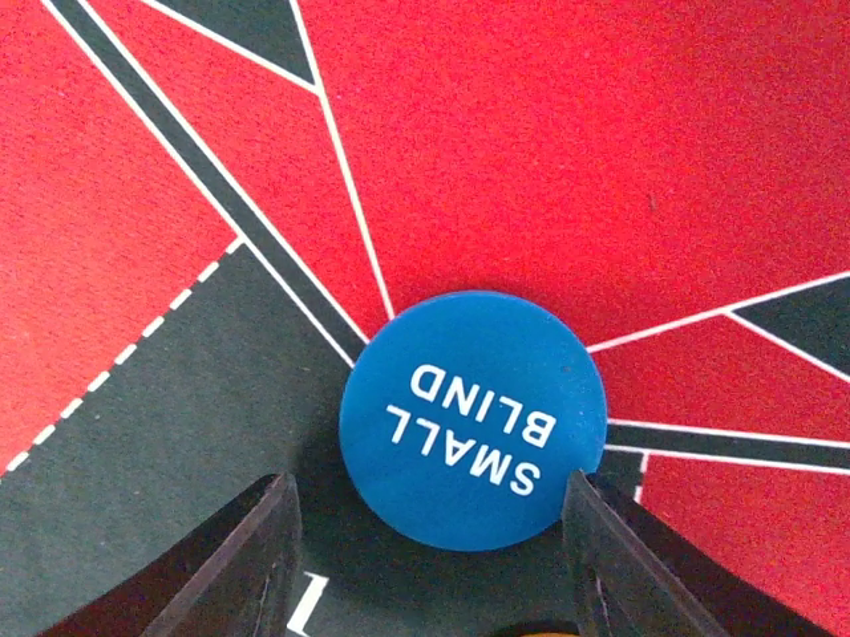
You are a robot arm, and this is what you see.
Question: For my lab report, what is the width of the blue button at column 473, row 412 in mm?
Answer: 45 millimetres

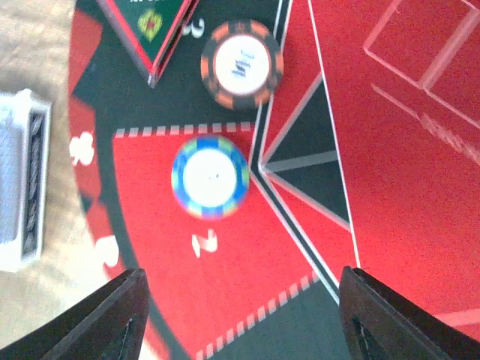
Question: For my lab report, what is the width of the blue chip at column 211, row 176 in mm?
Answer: 39 millimetres

